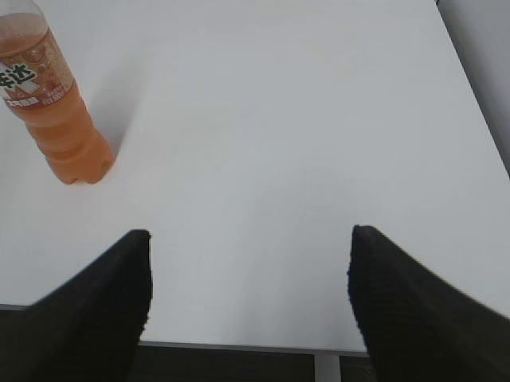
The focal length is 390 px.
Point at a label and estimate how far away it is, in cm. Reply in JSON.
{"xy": [36, 76], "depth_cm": 32.4}
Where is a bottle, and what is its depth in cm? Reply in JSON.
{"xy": [40, 91], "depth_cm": 33.5}
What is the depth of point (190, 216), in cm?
40.9
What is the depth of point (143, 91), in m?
0.524
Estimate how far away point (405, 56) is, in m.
0.567
